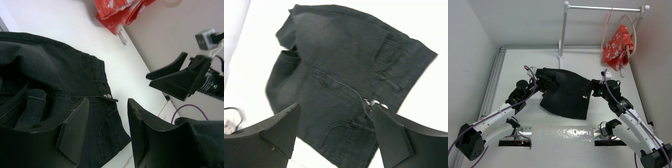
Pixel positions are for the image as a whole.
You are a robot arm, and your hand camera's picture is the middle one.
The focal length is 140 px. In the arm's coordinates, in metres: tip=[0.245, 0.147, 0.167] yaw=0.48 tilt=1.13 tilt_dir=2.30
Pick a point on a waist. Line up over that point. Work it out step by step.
Waist: at (392, 99)
Going straight down, the gripper lands at: (372, 111)
Error right in the image: about 0.043 m
Error up in the image: about 0.024 m
Image right, in the arm's axes = (cos(yaw), sin(yaw)) = (cos(0.48), sin(0.48)) = (0.887, 0.462)
Image up, in the arm's axes = (-sin(yaw), cos(yaw)) = (-0.462, 0.887)
Move = error right * image right + error up * image up = 0.043 * (0.887, 0.462) + 0.024 * (-0.462, 0.887) = (0.027, 0.041) m
New position = tip + move = (0.245, 0.147) + (0.027, 0.041) = (0.272, 0.188) m
Distance to move = sqrt(0.027^2 + 0.041^2) = 0.049 m
Lined up to begin with (within 0.02 m)? 0.049 >= 0.02, so no
